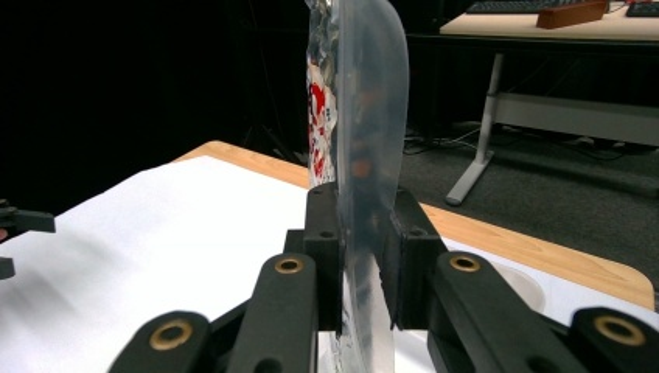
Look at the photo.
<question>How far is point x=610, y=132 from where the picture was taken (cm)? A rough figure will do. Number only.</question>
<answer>138</answer>
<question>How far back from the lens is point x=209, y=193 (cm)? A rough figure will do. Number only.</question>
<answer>57</answer>
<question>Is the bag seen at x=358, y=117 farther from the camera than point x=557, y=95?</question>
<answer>no</answer>
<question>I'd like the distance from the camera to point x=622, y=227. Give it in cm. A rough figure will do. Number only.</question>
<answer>131</answer>
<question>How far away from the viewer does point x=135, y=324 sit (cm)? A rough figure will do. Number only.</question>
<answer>37</answer>
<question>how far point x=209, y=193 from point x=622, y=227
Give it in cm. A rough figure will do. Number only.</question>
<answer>155</answer>
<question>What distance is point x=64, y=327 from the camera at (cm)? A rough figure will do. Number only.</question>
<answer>38</answer>
